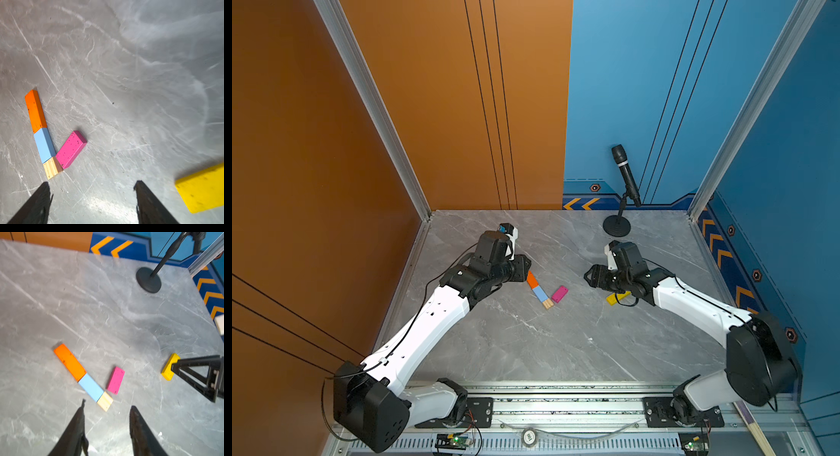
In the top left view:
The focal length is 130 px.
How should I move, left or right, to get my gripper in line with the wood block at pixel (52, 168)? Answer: Left
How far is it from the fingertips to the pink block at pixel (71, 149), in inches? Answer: Approximately 5.4 in
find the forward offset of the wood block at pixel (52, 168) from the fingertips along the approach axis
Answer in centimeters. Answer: Approximately 11.3 cm
